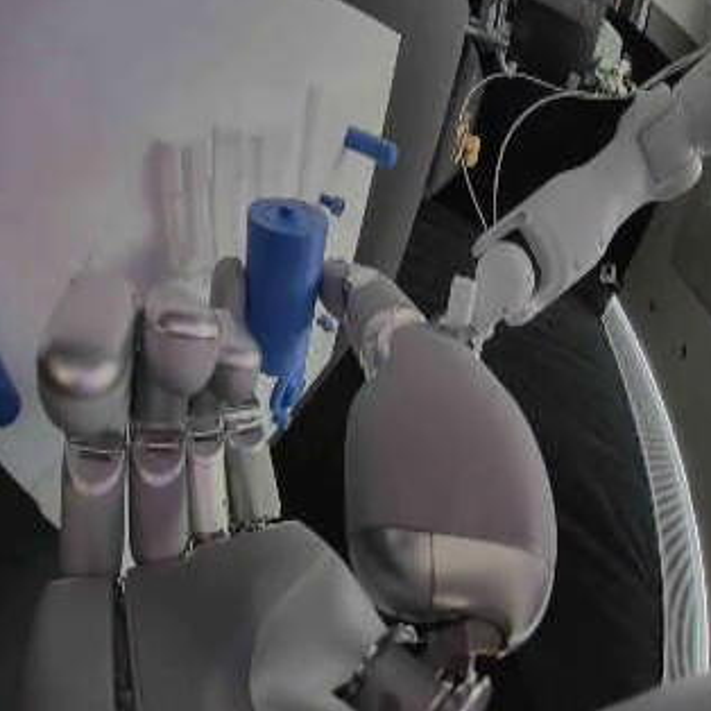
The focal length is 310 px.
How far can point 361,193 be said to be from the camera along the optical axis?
1.057 ft

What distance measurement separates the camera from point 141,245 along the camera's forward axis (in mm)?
108

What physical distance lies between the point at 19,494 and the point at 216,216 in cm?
15.7

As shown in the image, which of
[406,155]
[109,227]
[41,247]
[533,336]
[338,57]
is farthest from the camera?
[533,336]

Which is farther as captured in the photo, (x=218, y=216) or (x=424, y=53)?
(x=424, y=53)

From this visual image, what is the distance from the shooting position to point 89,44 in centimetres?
5.2

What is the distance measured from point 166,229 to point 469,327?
347 mm

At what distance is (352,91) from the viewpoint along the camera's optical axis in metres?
0.214

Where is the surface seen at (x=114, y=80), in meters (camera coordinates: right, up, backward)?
(-0.079, 0.080, -0.067)

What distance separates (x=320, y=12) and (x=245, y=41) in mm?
67

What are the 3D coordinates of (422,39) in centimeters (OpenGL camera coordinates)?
(10.3, 31.1, -30.7)

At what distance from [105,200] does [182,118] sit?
44 millimetres

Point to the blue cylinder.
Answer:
(279,281)

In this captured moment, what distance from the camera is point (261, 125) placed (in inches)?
5.70

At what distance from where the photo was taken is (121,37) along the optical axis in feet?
0.200

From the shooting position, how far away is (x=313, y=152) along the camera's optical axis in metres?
0.198

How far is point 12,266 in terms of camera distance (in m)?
0.056

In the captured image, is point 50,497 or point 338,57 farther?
point 338,57
